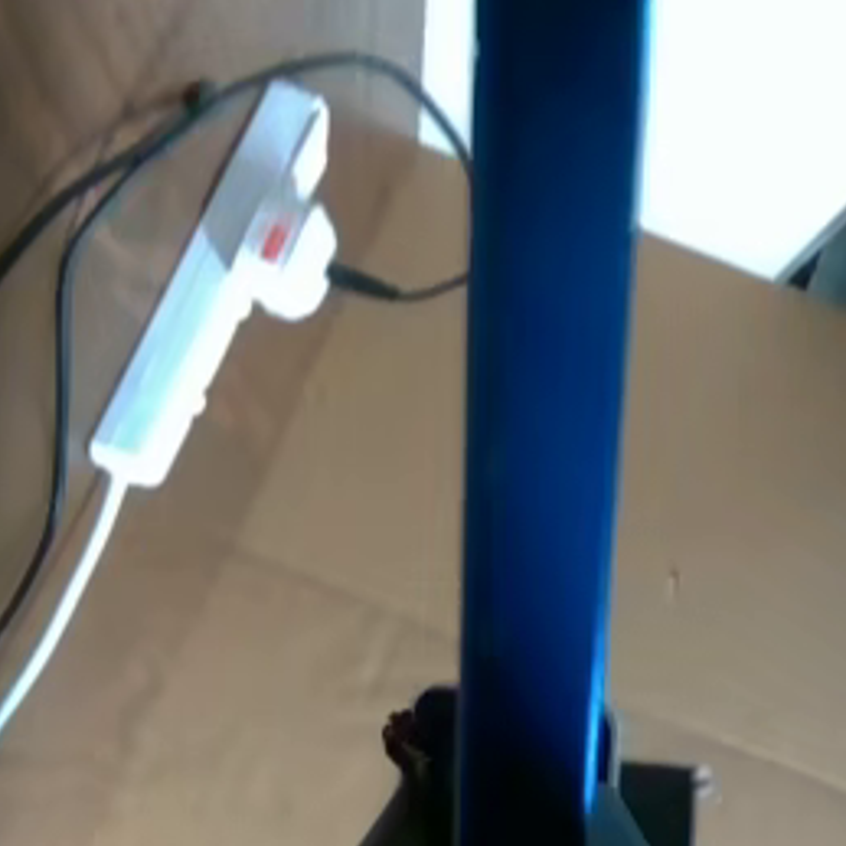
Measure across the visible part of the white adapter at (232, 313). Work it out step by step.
True size ≈ 20.3 cm
Opposite edges: (147, 485), (328, 123)
Apparent size = √((328 − 147)² + (485 − 123)²) = 405 px
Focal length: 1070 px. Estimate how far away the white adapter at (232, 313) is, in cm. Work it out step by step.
Distance from the camera = focal length × true size ÷ apparent size = 1070 × 20.3 ÷ 405 = 53.6 cm
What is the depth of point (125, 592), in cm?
65.2
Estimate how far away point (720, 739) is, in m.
0.93
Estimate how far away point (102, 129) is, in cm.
37.0
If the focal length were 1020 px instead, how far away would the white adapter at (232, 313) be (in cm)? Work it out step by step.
Distance from the camera = focal length × true size ÷ apparent size = 1020 × 20.3 ÷ 405 = 51.1 cm
